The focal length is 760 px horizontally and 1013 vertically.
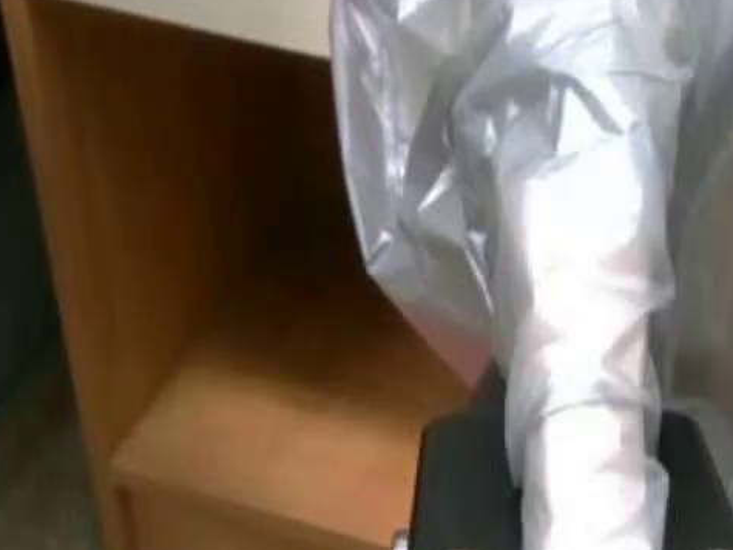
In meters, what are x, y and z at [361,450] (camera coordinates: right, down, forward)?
(-0.002, 0.089, 0.514)

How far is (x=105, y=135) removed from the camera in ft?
1.458

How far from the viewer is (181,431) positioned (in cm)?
52.3

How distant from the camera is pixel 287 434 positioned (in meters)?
0.525

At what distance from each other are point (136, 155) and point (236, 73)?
0.126 metres

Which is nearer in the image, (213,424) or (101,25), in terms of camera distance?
(101,25)

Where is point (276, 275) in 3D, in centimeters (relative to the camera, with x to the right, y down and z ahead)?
(-7.0, 0.2, 64.0)

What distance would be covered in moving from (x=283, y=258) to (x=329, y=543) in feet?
0.752

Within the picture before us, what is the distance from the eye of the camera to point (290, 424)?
532 millimetres

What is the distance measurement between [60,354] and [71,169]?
263 mm

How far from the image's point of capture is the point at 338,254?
0.664 meters

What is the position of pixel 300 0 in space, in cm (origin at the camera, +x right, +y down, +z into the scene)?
(-2.5, -8.2, 32.2)

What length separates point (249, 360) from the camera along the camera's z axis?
0.571 meters

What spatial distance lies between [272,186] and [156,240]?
0.167 m

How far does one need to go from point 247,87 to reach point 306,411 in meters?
0.189

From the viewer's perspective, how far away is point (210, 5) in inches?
13.29

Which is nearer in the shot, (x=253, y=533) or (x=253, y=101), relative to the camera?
(x=253, y=533)

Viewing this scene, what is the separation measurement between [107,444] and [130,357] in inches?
1.69

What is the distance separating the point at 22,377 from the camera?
0.626 metres

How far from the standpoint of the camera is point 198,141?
21.24 inches
